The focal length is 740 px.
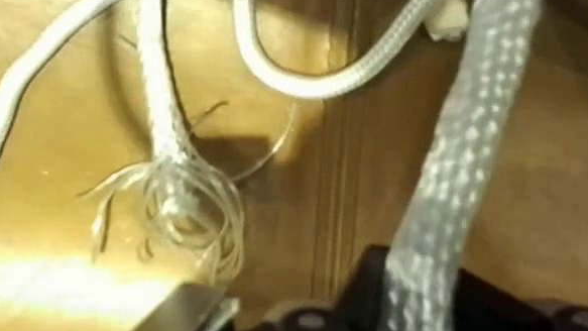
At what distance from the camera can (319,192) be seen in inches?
8.77

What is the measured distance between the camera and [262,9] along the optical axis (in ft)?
0.690

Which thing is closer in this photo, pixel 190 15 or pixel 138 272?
pixel 190 15

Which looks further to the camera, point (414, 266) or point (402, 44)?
point (402, 44)

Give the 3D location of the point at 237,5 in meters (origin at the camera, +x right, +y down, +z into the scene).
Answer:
(-0.016, -0.044, 0.207)

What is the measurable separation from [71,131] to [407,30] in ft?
0.341

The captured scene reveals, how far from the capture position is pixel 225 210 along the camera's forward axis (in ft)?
0.742

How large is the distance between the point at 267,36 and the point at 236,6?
0.49 inches

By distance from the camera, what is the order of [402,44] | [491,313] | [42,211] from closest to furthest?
[491,313], [402,44], [42,211]

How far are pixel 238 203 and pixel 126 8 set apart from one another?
0.214 ft

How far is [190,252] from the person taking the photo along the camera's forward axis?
23.1 cm

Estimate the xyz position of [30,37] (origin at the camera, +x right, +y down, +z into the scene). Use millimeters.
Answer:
(-77, -37, 216)

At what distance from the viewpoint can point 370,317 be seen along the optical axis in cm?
12.6

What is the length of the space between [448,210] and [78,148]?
0.126 metres

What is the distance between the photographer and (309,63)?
0.213 meters

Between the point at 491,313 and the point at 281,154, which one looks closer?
the point at 491,313

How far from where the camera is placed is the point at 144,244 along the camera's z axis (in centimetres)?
23.2

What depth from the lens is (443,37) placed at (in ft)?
0.676

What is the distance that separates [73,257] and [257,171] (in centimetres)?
6.7

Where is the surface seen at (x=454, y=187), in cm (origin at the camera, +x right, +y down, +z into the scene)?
(3.1, 0.4, 14.6)

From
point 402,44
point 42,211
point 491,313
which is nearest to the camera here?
point 491,313

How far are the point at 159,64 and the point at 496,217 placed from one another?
10.8 centimetres

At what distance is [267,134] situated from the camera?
220mm
